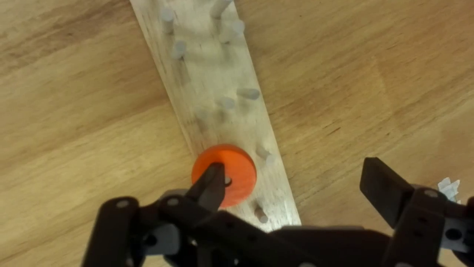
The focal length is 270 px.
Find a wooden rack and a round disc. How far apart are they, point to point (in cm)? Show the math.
Wooden rack: pixel (207, 81), depth ≈ 16.2 cm
Round disc: pixel (240, 185), depth ≈ 16.3 cm
Gap in the image plane ≈ 6.5 cm
Depth gap = 16.3 − 16.2 = 0.1 cm
Straight-line distance = √(gap in the image plane² + depth gap²) = √(6.5² + 0.1²) = 6.5 cm
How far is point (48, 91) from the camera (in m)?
0.150
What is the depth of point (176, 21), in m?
0.152
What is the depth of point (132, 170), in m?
0.170
